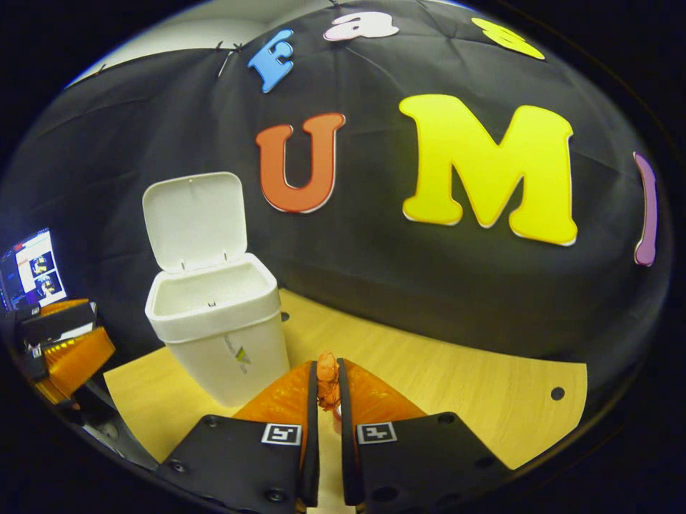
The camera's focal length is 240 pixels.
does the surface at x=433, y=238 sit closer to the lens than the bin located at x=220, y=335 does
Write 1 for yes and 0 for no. 0
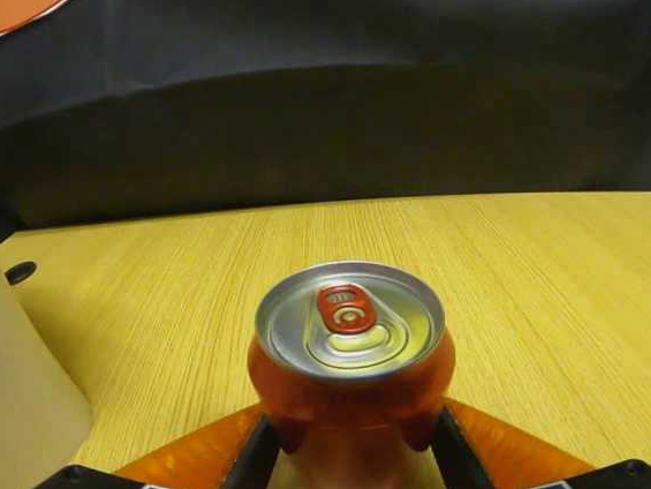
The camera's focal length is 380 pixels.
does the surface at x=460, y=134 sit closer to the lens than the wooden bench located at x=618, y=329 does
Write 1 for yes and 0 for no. 0
